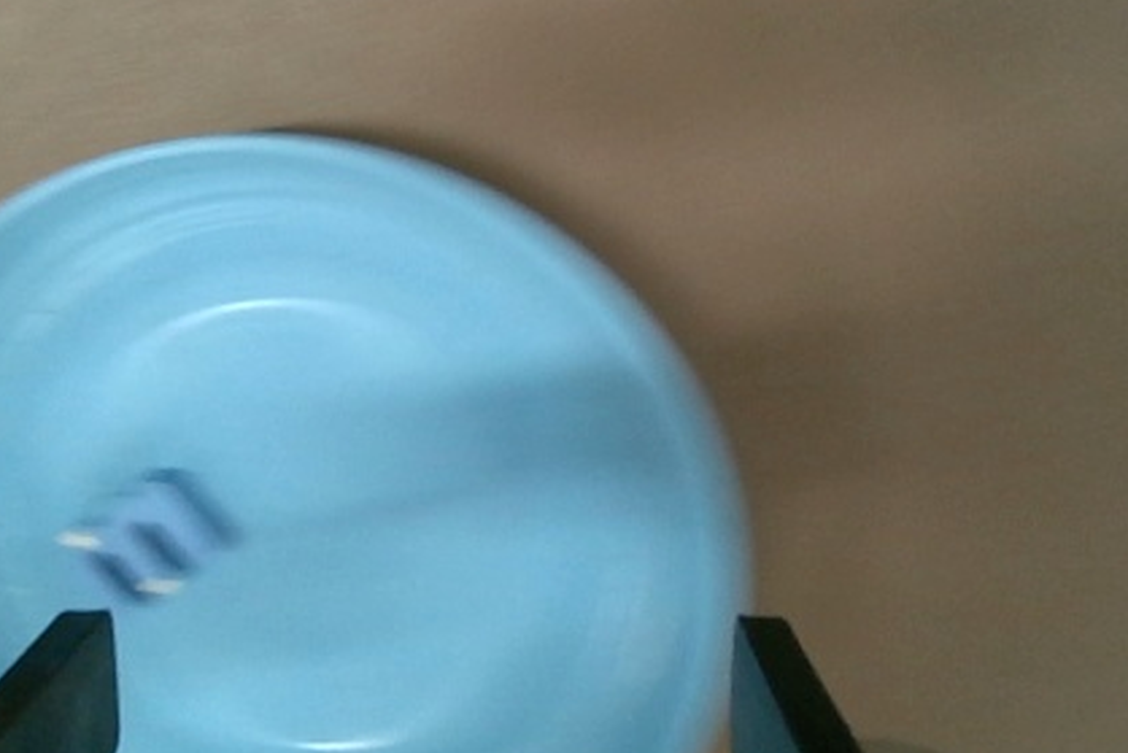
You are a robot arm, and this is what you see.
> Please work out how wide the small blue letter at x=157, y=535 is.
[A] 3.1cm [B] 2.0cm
A
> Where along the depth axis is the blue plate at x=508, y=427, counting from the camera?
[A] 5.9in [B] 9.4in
B
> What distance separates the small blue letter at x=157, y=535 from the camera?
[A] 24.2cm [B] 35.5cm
A
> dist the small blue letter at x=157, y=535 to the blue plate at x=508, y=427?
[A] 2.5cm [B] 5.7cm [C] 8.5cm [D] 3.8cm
C
